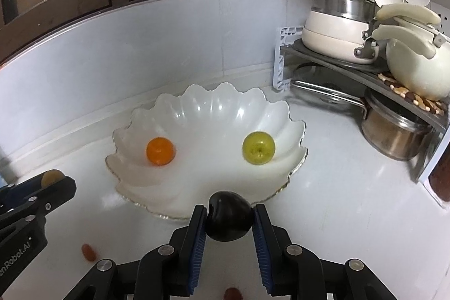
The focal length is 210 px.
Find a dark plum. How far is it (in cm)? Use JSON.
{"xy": [228, 221], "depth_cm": 10.7}
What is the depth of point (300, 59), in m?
0.478
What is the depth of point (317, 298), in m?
0.047
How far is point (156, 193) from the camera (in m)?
0.273
